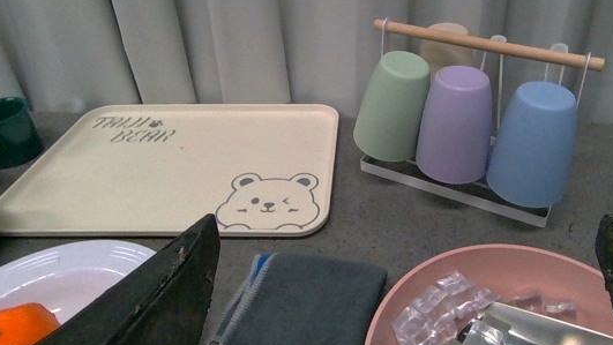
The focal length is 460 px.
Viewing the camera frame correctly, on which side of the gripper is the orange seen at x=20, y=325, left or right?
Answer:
left
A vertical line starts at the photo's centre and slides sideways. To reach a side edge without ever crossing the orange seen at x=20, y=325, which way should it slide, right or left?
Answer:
right
